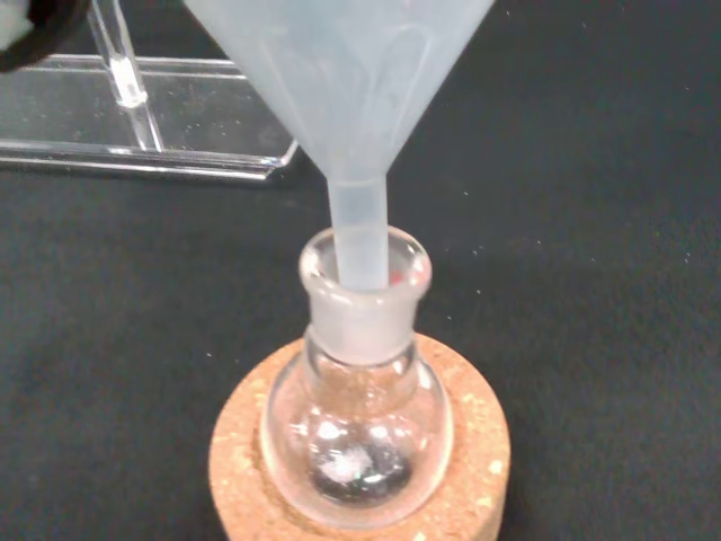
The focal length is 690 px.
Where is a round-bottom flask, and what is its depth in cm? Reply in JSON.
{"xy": [356, 427], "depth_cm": 15.1}
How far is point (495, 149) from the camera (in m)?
0.323
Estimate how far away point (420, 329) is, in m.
0.243
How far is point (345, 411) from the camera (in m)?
0.151
